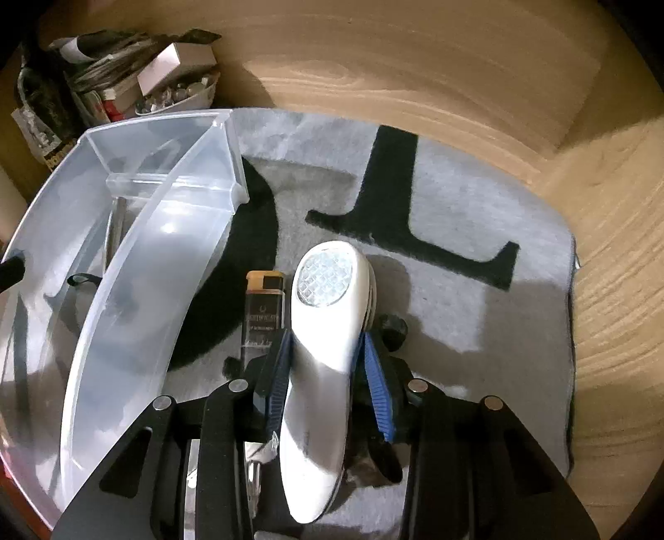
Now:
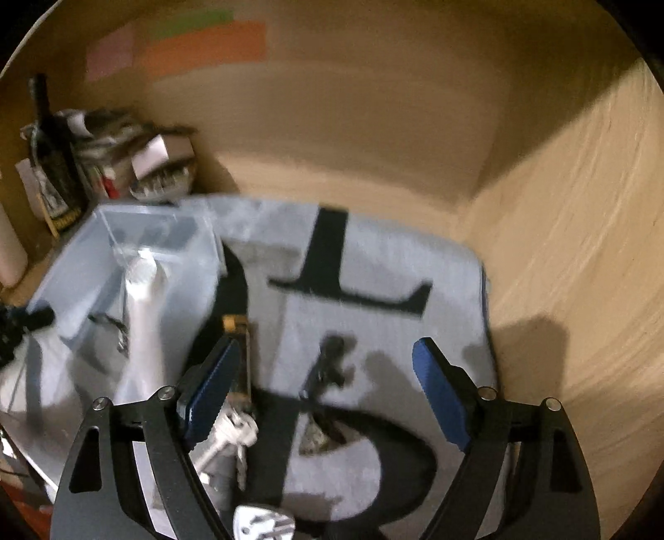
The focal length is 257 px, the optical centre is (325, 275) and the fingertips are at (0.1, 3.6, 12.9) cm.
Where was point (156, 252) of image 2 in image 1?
[157, 177]
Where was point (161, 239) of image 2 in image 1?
[166, 161]
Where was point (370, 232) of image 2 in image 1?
[446, 165]
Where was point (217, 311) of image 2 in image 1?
[233, 250]
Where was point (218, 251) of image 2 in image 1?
[236, 168]
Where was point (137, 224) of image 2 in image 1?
[135, 143]
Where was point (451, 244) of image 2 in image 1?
[539, 200]
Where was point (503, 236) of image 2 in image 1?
[601, 207]
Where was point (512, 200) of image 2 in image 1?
[615, 168]
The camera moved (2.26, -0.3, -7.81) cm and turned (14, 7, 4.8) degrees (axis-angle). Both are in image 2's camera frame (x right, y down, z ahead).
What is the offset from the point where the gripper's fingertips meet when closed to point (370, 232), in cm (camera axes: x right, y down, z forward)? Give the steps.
In image 1: (446, 165)
Lens distortion: too large to triangulate
Estimated depth ≈ 31.4 cm
Right of the camera = (x - centre x) * depth / focal length = (370 - 325) * 31.4 / 257 = 5.5 cm
Down from the camera = (y - centre y) * depth / focal length = (232 - 275) * 31.4 / 257 = -5.3 cm
Offset = (right, down, depth) - fingertips = (5.5, -5.3, 31.4) - (0.1, 3.6, 12.9) = (5.4, -8.9, 18.5) cm
Would the fingertips close on that exact spot? no
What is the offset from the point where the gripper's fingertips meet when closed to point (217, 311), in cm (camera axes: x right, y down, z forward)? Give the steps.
In image 1: (233, 250)
Lens distortion: too large to triangulate
Estimated depth ≈ 22.7 cm
Right of the camera ≈ -10.3 cm
Down from the camera ≈ 3.5 cm
Offset = (right, down, depth) - fingertips = (-10.3, 3.5, 22.7) - (0.1, 3.6, 12.9) = (-10.4, -0.1, 9.8) cm
Would the fingertips close on that exact spot? no
